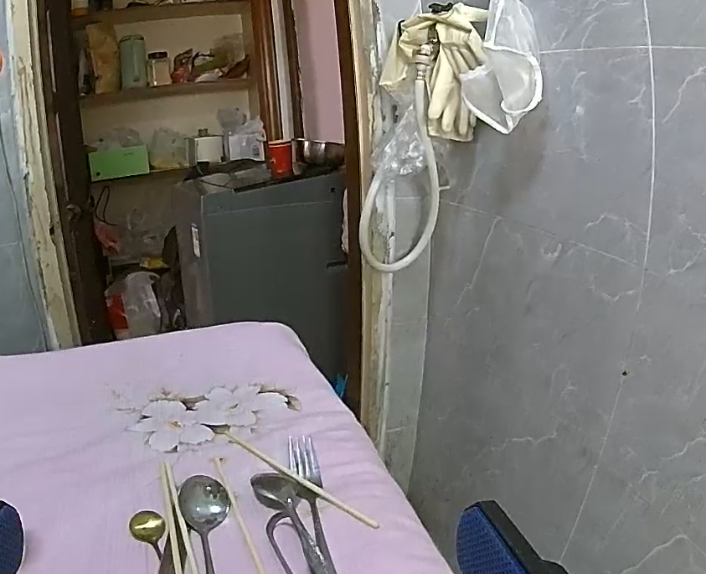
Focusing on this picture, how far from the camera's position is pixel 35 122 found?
0.823 m

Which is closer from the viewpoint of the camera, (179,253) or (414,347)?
(414,347)

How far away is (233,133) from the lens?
2084 millimetres

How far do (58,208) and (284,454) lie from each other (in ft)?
2.599

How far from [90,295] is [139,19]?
1.290m

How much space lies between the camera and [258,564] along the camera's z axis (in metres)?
0.319

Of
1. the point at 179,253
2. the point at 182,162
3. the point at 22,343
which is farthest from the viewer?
the point at 182,162

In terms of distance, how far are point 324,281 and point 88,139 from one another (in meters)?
1.274

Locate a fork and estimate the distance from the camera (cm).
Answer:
(312, 512), 37.7 cm

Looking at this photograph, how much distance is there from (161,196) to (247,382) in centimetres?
170.0

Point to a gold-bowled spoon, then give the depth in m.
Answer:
(147, 525), 0.341 m

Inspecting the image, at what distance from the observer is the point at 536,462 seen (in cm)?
85.7

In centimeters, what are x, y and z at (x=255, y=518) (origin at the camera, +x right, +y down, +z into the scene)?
(-7.1, 18.0, 36.8)

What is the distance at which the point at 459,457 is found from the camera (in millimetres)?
1120

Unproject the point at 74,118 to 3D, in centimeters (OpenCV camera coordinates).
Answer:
(-94.1, -63.3, 156.4)

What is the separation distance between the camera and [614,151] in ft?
2.094

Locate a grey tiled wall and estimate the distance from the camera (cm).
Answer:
(650,294), 61.1 cm

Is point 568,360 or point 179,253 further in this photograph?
point 179,253

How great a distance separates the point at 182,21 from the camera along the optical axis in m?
2.031

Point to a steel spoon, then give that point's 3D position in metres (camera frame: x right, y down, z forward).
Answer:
(208, 546), at (-0.101, 0.190, 0.333)

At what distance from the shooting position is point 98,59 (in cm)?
184.8
